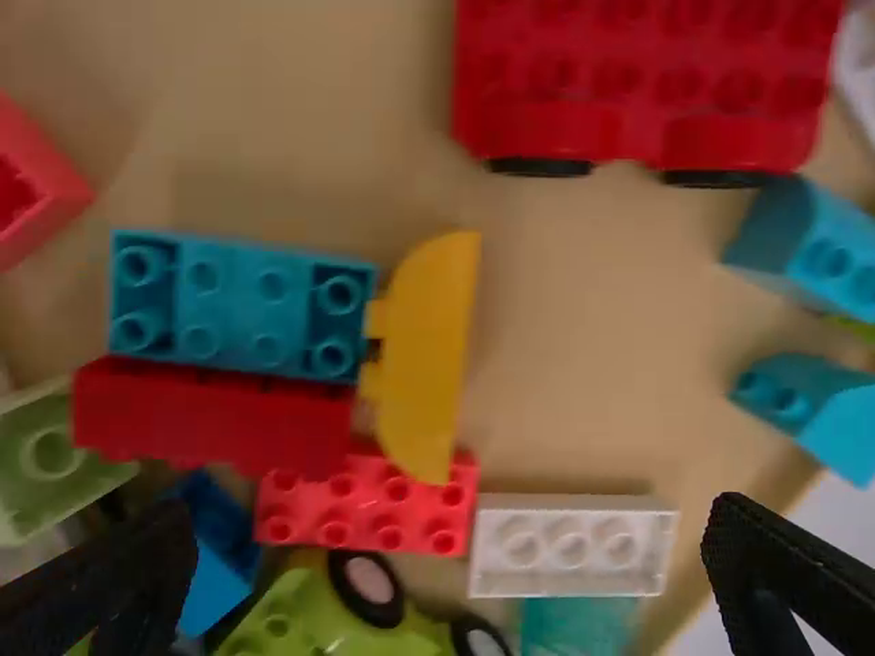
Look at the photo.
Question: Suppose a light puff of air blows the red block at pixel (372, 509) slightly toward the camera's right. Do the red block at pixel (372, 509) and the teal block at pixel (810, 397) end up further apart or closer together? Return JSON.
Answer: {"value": "closer together"}

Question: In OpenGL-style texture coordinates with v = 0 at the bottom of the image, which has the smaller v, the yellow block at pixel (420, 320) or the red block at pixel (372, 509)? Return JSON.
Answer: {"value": "the red block"}

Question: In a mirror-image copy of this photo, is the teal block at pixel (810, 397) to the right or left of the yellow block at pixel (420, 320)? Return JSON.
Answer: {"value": "left"}

